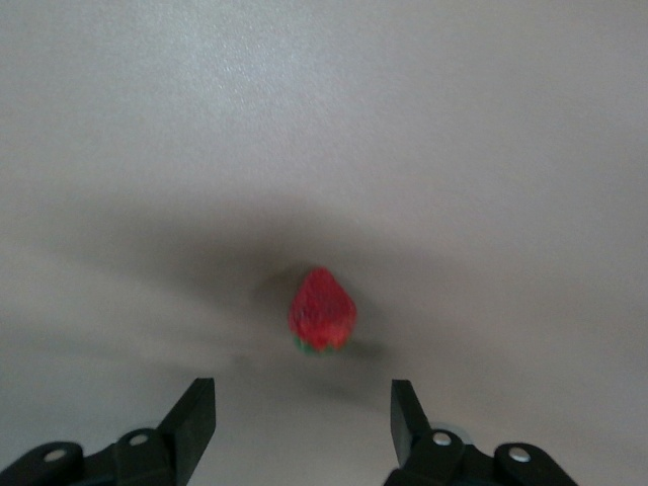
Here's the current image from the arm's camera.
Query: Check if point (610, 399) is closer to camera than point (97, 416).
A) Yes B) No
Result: B) No
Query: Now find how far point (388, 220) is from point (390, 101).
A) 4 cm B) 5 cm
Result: B) 5 cm
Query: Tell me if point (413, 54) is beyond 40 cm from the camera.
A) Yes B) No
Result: B) No
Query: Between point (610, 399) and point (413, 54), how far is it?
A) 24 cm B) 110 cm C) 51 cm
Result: A) 24 cm
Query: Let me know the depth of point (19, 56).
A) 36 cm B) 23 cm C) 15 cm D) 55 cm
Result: C) 15 cm
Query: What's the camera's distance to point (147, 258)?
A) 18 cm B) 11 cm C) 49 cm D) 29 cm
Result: A) 18 cm
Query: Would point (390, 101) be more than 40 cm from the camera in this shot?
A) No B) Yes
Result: A) No
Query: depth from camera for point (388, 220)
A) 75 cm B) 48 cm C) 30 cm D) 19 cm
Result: D) 19 cm
